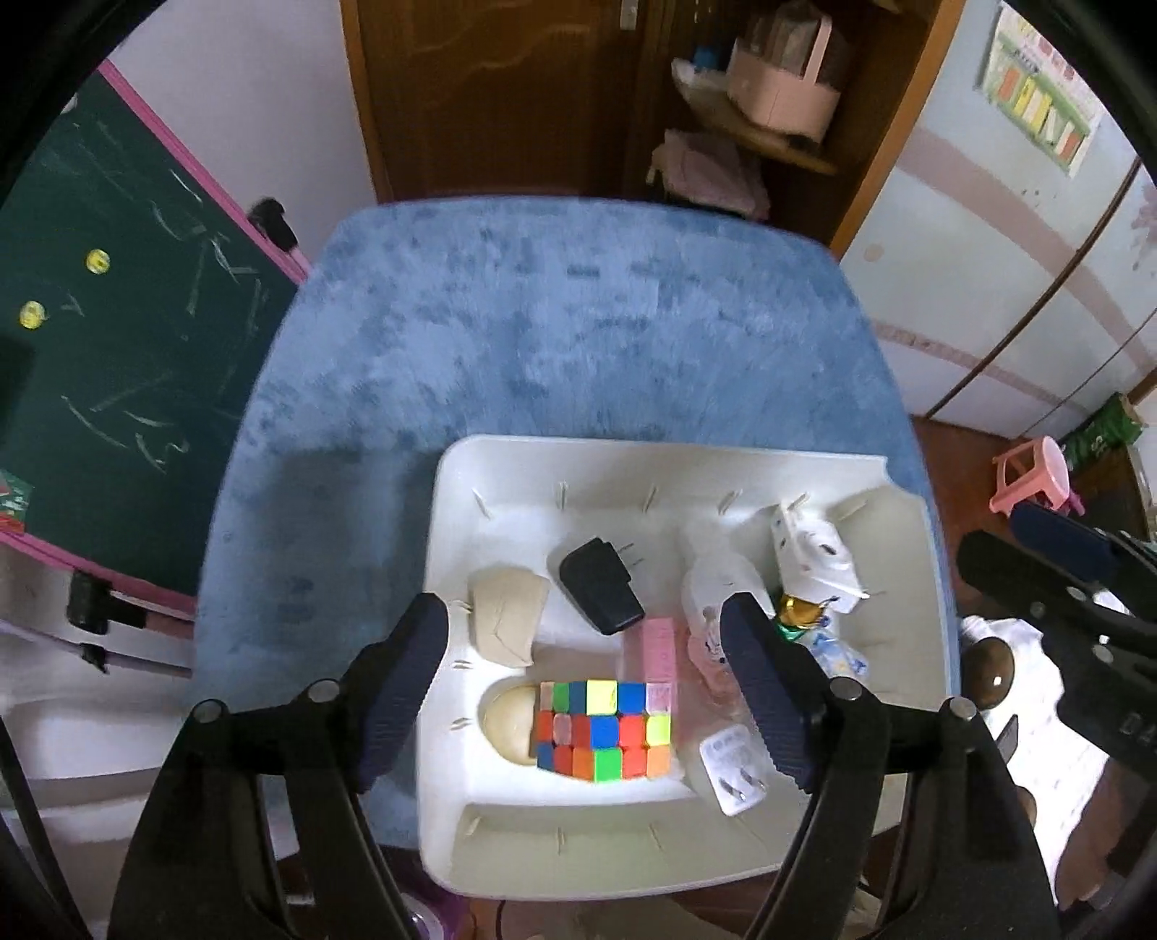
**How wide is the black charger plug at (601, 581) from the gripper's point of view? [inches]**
I'd estimate 1.5 in.

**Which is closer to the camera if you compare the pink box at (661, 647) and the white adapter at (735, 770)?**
The white adapter sits closer.

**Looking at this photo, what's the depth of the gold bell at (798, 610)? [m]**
It's 0.248 m away.

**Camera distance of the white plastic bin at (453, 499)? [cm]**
Roughly 23.6 cm from the viewpoint.

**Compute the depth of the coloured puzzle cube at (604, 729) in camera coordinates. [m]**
The coloured puzzle cube at (604, 729) sits about 0.190 m away.

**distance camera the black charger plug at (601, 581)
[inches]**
10.4 in, roughly.

